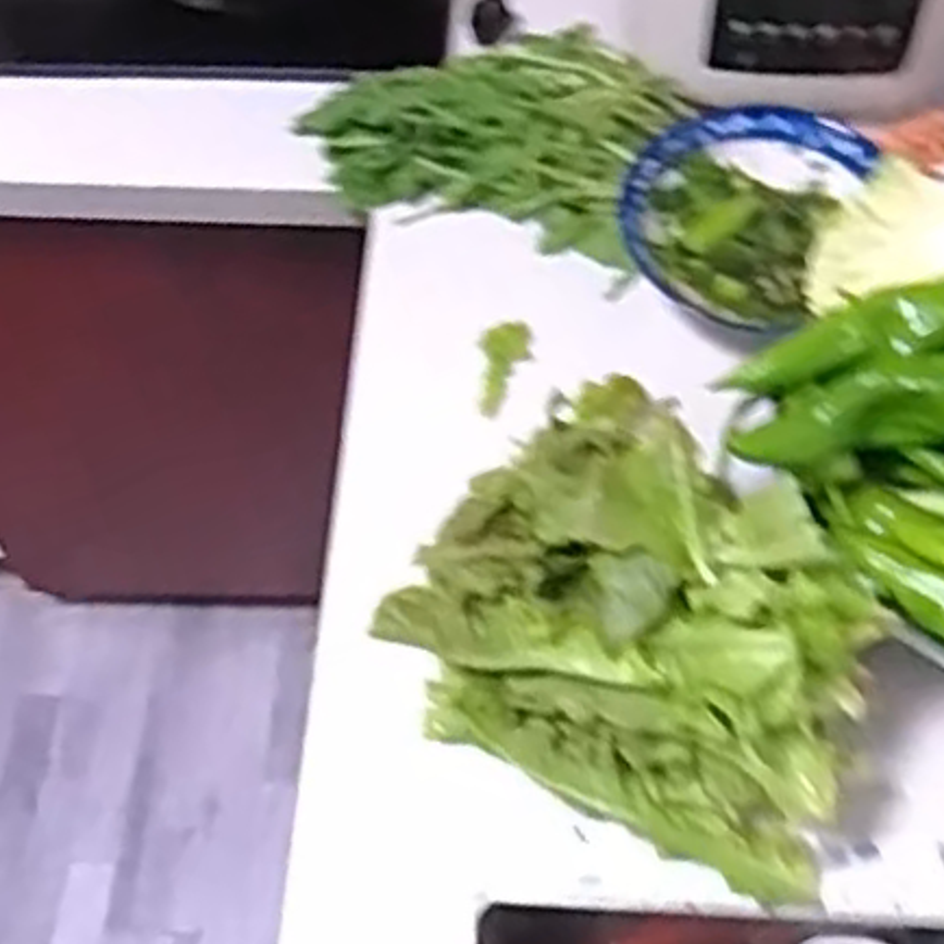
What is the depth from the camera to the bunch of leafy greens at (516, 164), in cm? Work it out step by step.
Edge pixels: (302, 116), (622, 184)
Actual size across the view ≈ 21.6 cm
Apparent size = √((622 - 302)² + (184 - 116)²) = 327 px
Focal length ≈ 1350 px
Depth = focal length × actual size / apparent size = 1350 × 21.6 / 327 = 89.2 cm
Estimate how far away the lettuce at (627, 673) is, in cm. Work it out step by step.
Edge pixels: (386, 592), (835, 820)
Actual size across the view ≈ 24.1 cm
Apparent size = √((835 - 386)² + (820 - 592)²) = 504 px
Depth = focal length × actual size / apparent size = 1350 × 24.1 / 504 = 64.6 cm
